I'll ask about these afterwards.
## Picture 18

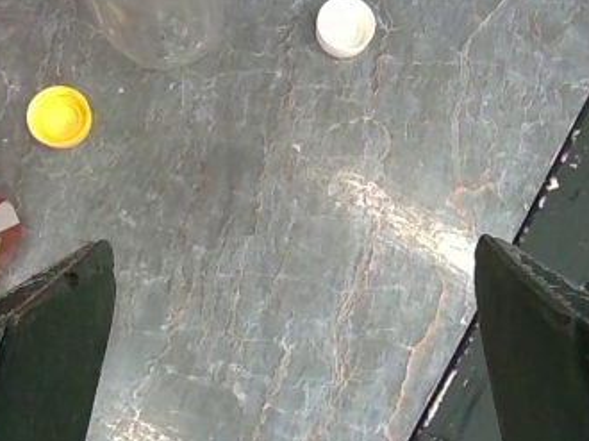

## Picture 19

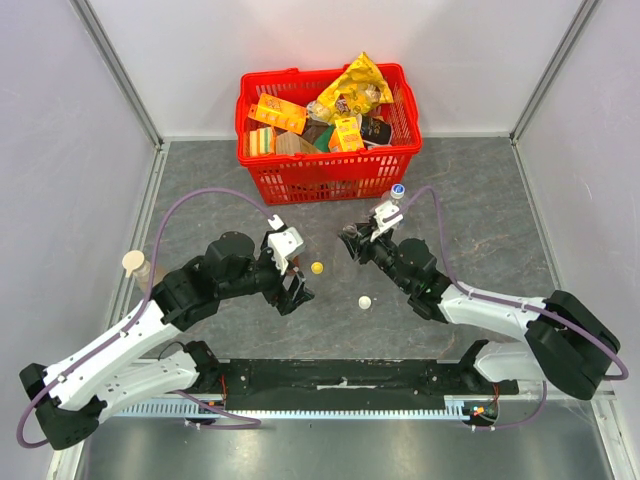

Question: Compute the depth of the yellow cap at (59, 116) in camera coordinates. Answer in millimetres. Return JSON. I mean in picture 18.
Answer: {"result_mm": 350}

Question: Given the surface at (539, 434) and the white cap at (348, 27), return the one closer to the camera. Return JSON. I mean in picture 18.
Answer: {"result": "surface at (539, 434)"}

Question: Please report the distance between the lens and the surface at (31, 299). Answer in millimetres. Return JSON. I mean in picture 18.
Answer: {"result_mm": 111}

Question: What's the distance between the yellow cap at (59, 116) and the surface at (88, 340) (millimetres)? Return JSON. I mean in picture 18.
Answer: {"result_mm": 241}

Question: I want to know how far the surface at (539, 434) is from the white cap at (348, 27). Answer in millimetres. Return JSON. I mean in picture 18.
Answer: {"result_mm": 290}

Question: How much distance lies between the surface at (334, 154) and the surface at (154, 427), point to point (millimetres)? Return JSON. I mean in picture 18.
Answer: {"result_mm": 163}

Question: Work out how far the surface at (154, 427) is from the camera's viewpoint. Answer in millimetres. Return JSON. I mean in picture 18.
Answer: {"result_mm": 346}

